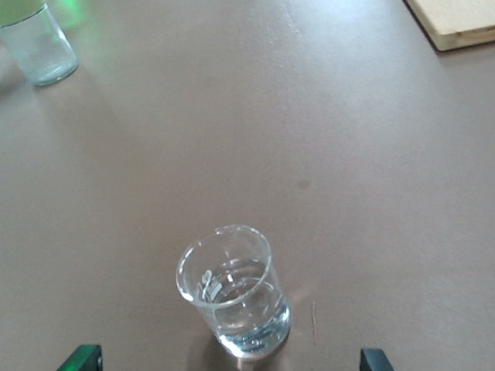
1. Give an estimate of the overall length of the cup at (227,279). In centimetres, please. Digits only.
7.2
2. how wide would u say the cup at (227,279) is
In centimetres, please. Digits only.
4.2
